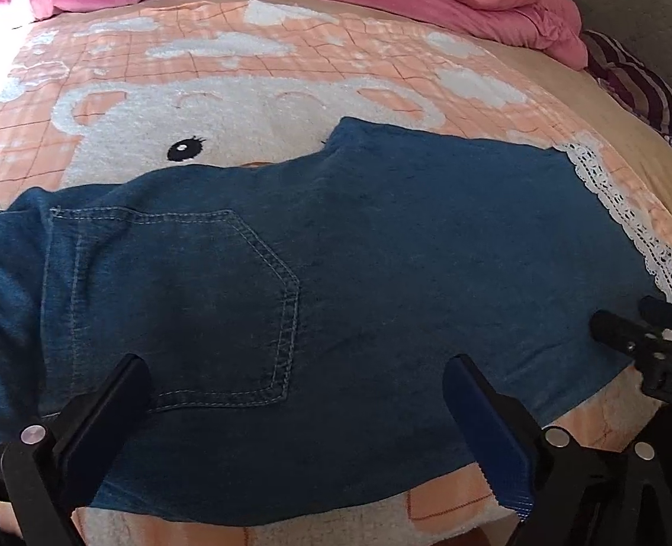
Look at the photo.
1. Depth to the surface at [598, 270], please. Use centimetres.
21.5 centimetres.
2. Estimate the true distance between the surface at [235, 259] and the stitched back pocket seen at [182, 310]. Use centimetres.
3.4 centimetres.
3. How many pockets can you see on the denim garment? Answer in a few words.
Just one pocket
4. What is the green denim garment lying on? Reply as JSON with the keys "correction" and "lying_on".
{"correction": "The denim garment is blue, not green.", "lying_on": "a peach and white patterned blanket"}
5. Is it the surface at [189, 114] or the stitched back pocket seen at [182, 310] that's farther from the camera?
The surface at [189, 114].
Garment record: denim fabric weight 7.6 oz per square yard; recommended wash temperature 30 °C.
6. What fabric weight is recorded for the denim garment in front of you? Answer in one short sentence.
The denim's recorded fabric weight is 7.6 oz per square yard.
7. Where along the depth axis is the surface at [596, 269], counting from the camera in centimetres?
21.5 centimetres.
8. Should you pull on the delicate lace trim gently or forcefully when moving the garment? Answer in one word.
Gently
